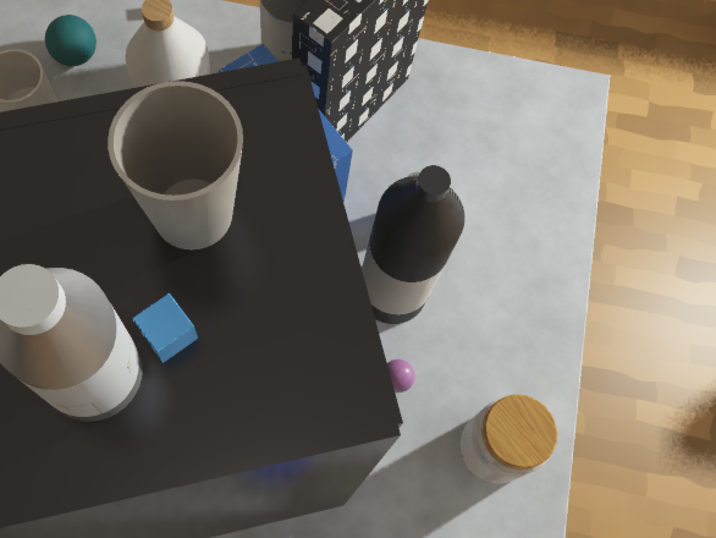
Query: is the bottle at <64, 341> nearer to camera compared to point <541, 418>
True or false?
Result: true
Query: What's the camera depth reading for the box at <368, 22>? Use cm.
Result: 90.6 cm.
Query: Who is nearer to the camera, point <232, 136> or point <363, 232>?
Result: That's point <232, 136>.
